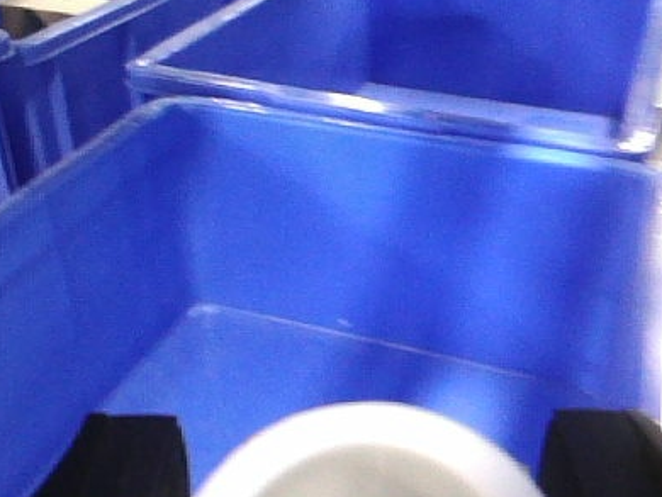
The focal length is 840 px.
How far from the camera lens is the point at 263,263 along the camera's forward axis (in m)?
0.562

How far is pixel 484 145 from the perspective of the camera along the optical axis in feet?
1.530

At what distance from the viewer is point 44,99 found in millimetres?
614

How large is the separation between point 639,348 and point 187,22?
57.2 cm

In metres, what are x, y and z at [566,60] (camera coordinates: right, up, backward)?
(0.250, 0.201, -0.873)

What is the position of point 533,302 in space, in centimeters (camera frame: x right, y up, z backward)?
(12.4, -3.3, -50.2)

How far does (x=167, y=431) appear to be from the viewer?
0.351ft

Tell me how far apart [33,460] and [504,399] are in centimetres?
27.3

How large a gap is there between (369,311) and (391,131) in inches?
5.10

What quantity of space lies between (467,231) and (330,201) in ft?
0.290

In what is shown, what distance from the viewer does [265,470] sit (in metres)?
0.104

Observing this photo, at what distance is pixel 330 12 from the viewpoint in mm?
838

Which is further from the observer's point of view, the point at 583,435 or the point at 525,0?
the point at 525,0

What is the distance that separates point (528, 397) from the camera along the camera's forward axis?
511 millimetres

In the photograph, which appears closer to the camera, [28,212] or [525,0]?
[28,212]

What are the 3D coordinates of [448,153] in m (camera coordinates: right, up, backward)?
(0.068, 0.055, -0.475)

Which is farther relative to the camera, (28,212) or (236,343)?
(236,343)

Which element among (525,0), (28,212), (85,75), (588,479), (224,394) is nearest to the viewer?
(588,479)

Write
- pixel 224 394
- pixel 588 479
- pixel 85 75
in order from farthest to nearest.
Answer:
pixel 85 75 > pixel 224 394 > pixel 588 479

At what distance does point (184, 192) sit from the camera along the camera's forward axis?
548 mm

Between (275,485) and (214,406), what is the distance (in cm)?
41.6

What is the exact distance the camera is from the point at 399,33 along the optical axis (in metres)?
0.928

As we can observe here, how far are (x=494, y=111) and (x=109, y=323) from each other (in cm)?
53.8
